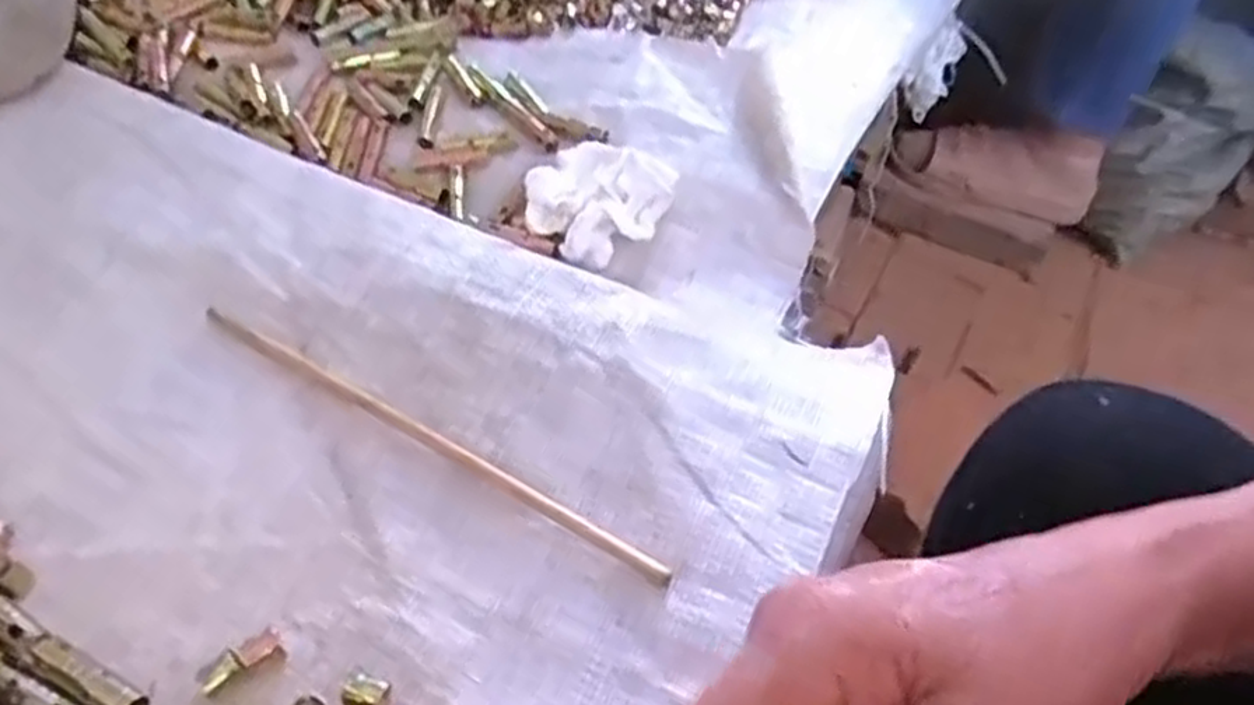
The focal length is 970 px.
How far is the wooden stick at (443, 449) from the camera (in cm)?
35.7
